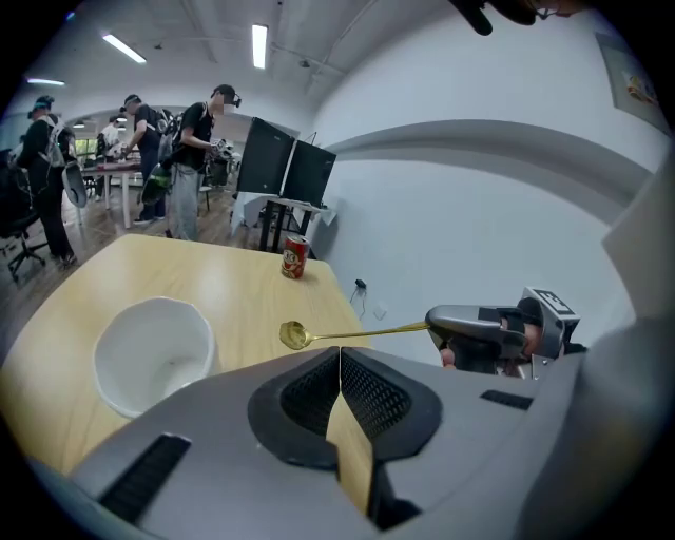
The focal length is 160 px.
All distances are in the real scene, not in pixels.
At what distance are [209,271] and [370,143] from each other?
63.73 inches

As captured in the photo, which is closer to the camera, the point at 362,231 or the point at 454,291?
the point at 454,291

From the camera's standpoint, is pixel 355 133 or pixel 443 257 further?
pixel 355 133

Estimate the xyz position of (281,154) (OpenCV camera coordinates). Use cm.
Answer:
(-42.2, -83.7, 97.8)

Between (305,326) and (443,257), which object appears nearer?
(305,326)

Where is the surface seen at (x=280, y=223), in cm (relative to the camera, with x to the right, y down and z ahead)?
(-73.2, -57.2, 187.0)

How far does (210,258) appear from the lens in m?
0.301

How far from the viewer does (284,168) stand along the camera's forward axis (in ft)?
3.547

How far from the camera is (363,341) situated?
25.8cm

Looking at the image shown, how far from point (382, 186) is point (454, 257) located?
30.20 inches

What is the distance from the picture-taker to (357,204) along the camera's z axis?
1378 millimetres

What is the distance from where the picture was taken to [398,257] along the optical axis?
3.064 feet

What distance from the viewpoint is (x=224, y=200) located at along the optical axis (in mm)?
3101

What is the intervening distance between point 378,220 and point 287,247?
3.073 ft

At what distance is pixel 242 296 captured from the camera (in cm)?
25.1

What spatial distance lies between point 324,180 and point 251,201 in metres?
0.635

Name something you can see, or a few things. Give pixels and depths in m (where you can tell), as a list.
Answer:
- red can (293, 256): 0.322 m
- gold spoon (348, 334)
- white cup (153, 353)

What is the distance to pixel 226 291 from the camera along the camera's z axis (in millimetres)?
245
